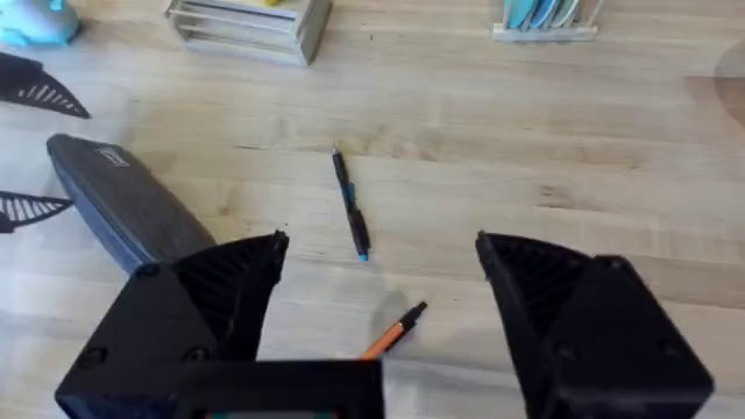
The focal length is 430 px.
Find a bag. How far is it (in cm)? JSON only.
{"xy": [128, 204], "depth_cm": 45.3}
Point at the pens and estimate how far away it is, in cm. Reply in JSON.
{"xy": [348, 210], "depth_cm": 49.7}
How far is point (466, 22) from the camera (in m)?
0.572
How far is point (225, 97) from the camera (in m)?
0.563
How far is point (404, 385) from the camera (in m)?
0.442
